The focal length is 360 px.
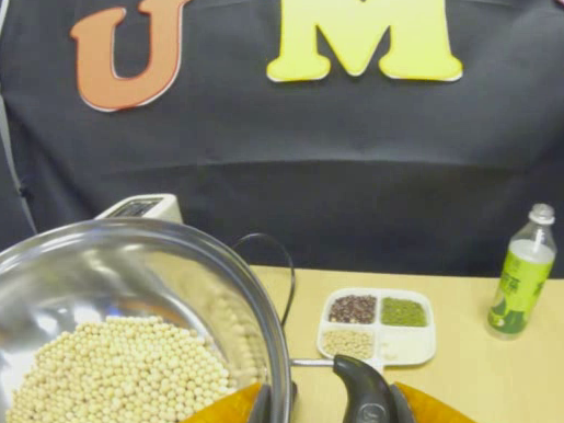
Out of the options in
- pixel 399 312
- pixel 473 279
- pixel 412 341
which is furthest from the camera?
pixel 473 279

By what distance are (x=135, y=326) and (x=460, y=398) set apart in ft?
1.18

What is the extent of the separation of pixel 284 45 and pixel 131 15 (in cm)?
35.5

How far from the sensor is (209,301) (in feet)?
0.69

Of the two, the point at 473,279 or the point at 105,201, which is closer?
the point at 473,279

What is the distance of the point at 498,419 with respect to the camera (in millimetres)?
270

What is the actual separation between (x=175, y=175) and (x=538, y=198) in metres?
0.75

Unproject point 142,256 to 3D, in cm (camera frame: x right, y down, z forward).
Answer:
(-9.9, 3.4, 23.3)

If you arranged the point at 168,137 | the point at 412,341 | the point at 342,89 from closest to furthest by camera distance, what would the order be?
the point at 412,341 → the point at 342,89 → the point at 168,137

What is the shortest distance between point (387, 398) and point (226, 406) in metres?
0.06

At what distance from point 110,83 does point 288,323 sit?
662 millimetres

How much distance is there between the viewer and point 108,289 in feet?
0.77

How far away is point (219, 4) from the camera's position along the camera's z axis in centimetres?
58.6

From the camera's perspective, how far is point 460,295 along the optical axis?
19.71 inches

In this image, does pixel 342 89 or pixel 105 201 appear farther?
pixel 105 201

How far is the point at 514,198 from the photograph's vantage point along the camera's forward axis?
22.92 inches

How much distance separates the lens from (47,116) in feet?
2.20

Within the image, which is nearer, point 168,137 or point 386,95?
point 386,95

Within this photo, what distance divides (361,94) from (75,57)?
0.64m

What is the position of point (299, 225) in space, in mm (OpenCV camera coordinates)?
(35, 31, 710)

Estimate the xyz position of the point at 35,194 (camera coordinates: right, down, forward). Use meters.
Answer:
(-0.626, -0.071, 0.731)

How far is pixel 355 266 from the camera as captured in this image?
0.72 meters

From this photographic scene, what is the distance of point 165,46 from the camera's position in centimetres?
63.0
